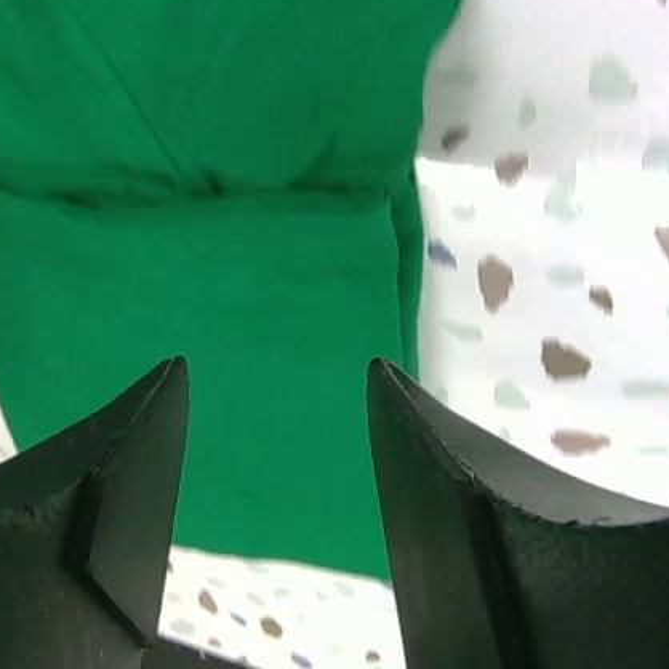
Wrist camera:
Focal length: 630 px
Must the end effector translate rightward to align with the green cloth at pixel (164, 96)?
no
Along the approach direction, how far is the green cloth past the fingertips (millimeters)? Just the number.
102
